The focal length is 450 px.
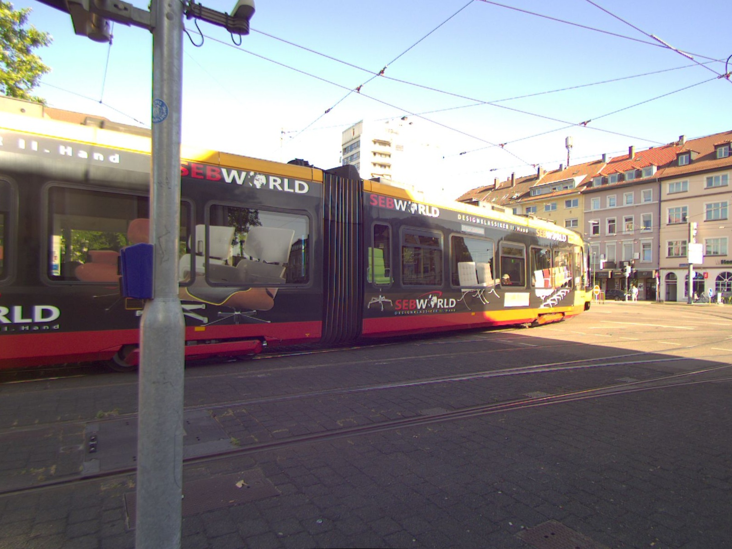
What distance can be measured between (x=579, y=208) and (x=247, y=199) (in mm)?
65927

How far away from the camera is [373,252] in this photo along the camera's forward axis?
29.5ft

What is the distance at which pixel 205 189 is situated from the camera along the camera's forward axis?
22.6ft

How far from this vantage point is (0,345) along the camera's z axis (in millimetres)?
5311

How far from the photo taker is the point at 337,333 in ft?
27.9

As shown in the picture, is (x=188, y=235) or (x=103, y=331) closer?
(x=103, y=331)

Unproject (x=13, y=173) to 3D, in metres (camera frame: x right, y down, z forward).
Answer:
(-4.26, -1.17, 5.39)

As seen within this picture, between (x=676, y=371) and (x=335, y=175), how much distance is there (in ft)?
21.1

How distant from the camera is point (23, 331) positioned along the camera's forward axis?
5443mm

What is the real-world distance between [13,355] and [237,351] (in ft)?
9.52

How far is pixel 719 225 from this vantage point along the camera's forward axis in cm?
5004

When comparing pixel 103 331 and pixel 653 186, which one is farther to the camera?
pixel 653 186

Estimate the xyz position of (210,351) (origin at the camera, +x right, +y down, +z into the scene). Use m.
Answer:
(-2.37, 1.13, 6.84)

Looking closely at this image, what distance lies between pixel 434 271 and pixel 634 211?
5711 centimetres

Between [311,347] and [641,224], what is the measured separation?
61.0 meters

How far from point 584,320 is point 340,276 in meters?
11.2

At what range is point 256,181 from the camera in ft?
24.1

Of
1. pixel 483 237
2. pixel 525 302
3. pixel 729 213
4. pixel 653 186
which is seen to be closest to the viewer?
pixel 483 237

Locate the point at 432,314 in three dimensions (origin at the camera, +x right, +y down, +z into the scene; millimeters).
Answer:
(1502, 889, 10292)

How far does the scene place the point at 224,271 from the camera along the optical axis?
700 cm

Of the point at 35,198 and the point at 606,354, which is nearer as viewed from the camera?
the point at 35,198

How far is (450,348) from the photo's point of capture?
894 centimetres

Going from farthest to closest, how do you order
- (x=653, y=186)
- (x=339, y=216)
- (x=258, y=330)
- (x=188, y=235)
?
(x=653, y=186)
(x=339, y=216)
(x=258, y=330)
(x=188, y=235)
